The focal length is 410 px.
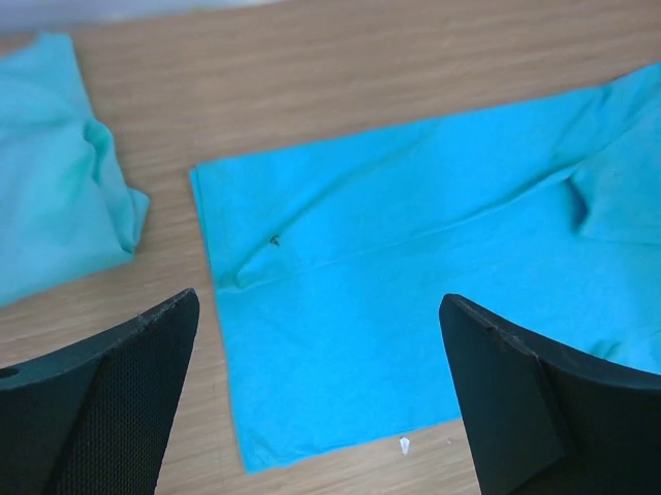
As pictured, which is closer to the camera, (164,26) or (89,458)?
(89,458)

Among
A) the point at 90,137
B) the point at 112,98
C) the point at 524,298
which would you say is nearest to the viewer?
the point at 90,137

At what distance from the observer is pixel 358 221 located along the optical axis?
0.41 metres

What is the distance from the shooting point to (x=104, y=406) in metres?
0.09

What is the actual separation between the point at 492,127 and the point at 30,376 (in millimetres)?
462

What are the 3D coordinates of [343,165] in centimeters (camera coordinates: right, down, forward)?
(1.2, -8.6, 41.4)

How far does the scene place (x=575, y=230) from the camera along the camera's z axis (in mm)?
444

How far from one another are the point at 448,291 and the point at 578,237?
0.539 feet

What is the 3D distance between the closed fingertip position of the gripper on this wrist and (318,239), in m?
0.26

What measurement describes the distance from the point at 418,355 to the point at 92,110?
39.9 centimetres

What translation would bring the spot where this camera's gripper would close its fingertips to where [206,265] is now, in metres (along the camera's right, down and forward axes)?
(-0.117, -0.003, 0.239)

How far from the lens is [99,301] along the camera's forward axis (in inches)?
14.63

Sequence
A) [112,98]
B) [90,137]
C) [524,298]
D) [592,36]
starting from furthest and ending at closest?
[592,36], [524,298], [112,98], [90,137]

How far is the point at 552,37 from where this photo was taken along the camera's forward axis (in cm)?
46.3

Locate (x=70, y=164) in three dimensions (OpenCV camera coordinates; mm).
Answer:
(-220, -72, 339)

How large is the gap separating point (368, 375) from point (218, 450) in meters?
0.16

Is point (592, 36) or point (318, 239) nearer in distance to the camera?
point (318, 239)

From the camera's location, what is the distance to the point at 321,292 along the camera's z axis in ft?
1.31

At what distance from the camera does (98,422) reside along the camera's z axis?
8.3 cm

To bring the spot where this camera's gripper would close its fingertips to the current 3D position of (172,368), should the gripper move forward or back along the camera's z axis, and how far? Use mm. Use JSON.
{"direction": "back", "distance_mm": 26}

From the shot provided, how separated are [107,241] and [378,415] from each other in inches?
11.58

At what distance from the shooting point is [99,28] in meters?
0.39

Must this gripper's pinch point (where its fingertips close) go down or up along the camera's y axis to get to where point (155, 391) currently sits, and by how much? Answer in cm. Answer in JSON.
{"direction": "down", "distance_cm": 2.1}

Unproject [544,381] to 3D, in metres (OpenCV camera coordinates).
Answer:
(0.043, 0.027, 0.081)

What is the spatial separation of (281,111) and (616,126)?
0.38 m

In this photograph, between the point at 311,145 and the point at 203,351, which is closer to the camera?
the point at 203,351

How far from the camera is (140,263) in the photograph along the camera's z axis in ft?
1.25
